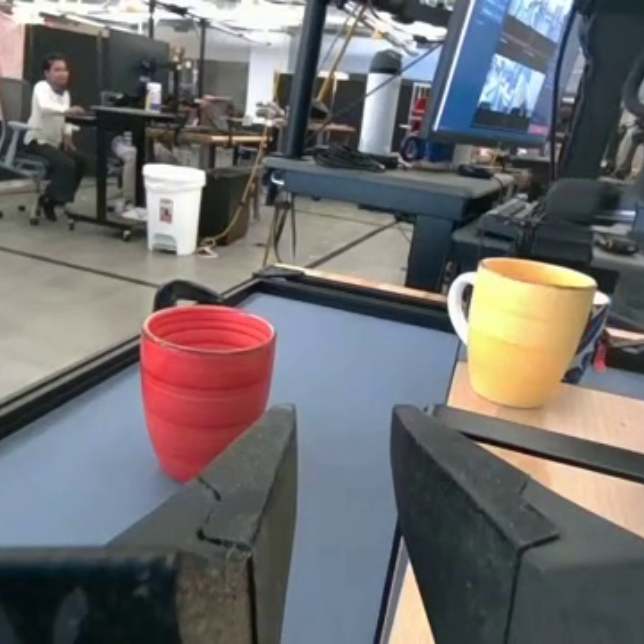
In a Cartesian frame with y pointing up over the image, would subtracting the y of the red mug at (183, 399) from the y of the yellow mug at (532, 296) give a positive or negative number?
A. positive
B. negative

A

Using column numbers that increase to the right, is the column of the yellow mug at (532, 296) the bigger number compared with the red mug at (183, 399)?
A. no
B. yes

B

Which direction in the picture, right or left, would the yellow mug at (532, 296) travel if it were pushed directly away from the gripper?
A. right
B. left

A

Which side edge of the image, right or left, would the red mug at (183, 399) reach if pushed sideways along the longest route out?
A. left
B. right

B

